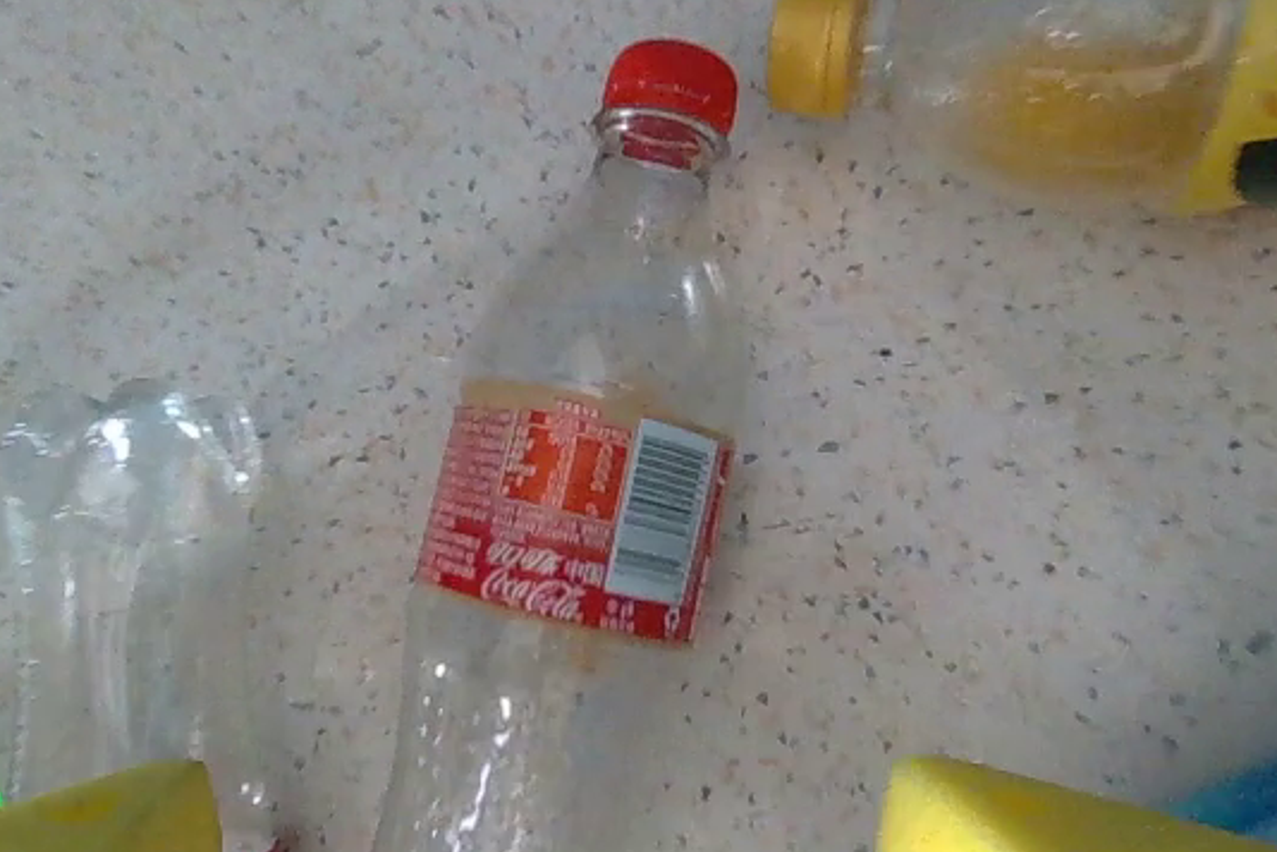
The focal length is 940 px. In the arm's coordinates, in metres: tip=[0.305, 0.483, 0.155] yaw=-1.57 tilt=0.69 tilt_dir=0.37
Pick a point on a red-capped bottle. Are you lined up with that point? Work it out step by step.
Red-capped bottle: pixel (567, 542)
Going straight down, the gripper lands at: (708, 697)
Error right in the image ≈ -0.018 m
Error up in the image ≈ 0.032 m
Image right, in the arm's axes = (cos(yaw), sin(yaw)) = (cos(-1.57), sin(-1.57)) = (0.001, -1.000)
Image up, in the arm's axes = (-sin(yaw), cos(yaw)) = (1.000, 0.001)
Move = error right × image right + error up × image up = -0.018 × (0.001, -1.000) + 0.032 × (1.000, 0.001) = (0.032, 0.018) m
Goal = tip + move = (0.305, 0.483) + (0.032, 0.018) = (0.337, 0.501) m
Length of the move = √(0.032² + 0.018²) = 0.037 m
Lined up (within 0.02 m)? 0.037 ≥ 0.02, so no
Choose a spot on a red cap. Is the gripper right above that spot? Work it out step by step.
Red cap: pixel (680, 77)
Going straight down, the gripper lands at: (708, 697)
Error right in the image ≈ 0.004 m
Error up in the image ≈ 0.133 m
Image right, in the arm's axes = (cos(yaw), sin(yaw)) = (cos(-1.57), sin(-1.57)) = (0.001, -1.000)
Image up, in the arm's axes = (-sin(yaw), cos(yaw)) = (1.000, 0.001)
Move = error right × image right + error up × image up = 0.004 × (0.001, -1.000) + 0.133 × (1.000, 0.001) = (0.133, -0.004) m
Goal = tip + move = (0.305, 0.483) + (0.133, -0.004) = (0.438, 0.479) m
Length of the move = √(0.133² + (-0.004)²) = 0.133 m
Lined up (within 0.02 m)? 0.133 ≥ 0.02, so no
